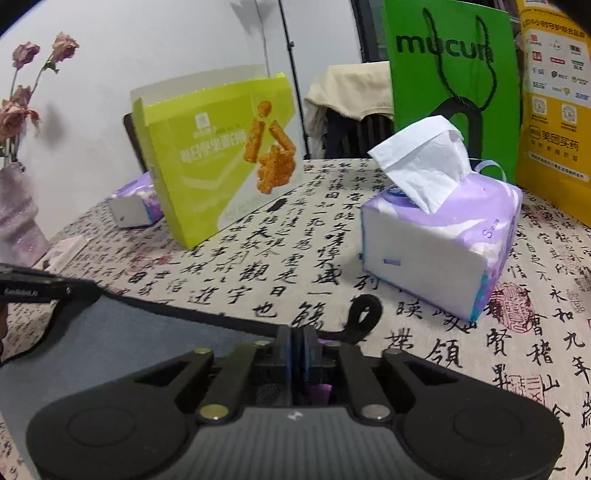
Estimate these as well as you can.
Camera distance of point 151,67?
A: 9.1 inches
B: 27.7 inches
C: 15.8 inches
D: 48.4 inches
B: 27.7 inches
What is the depth value of point 308,62?
A: 97.8 inches
B: 25.9 inches
C: 190.2 inches
D: 50.3 inches
D: 50.3 inches
Please report the distance between the lens and point 226,52.
A: 69.1 inches
B: 41.2 inches
B: 41.2 inches
